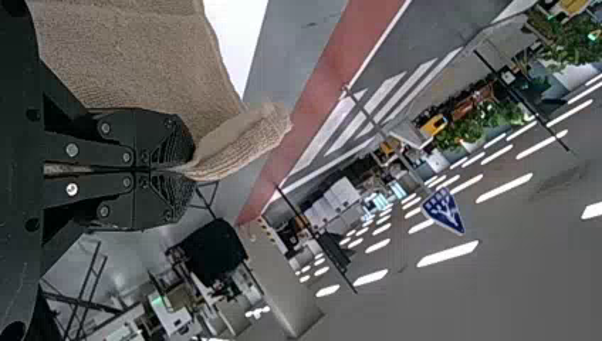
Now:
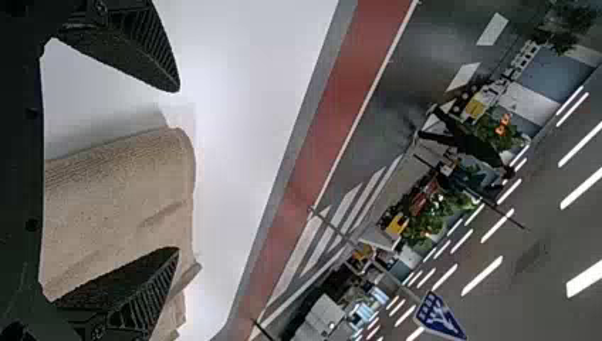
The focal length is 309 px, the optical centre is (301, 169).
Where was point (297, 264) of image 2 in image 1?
[323, 142]
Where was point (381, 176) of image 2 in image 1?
[429, 69]
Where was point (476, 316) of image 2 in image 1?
[483, 221]
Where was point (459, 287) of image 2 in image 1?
[476, 195]
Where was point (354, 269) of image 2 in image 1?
[378, 160]
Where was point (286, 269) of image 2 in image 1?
[311, 144]
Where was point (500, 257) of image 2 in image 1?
[530, 174]
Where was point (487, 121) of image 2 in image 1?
[583, 22]
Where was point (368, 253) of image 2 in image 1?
[396, 148]
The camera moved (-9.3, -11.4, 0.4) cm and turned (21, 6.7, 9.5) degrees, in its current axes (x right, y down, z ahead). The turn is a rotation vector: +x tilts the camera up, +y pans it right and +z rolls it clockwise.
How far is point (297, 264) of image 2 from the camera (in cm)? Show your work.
Same point in image 1: (323, 142)
Lens distortion: small
Corrected for the turn = (323, 142) rotated by (-21, -6.7, -9.5) degrees = (291, 257)
Parallax in y = 257 - 264 = -7 px, too small to triangulate
Depth by eye ~ 508.1 cm
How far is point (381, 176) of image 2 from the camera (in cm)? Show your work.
Same point in image 1: (429, 69)
Lens distortion: small
Corrected for the turn = (429, 69) rotated by (-21, -6.7, -9.5) degrees = (375, 172)
Parallax in x = 375 - 381 = -6 px, too small to triangulate
Depth by eye ~ 616.3 cm
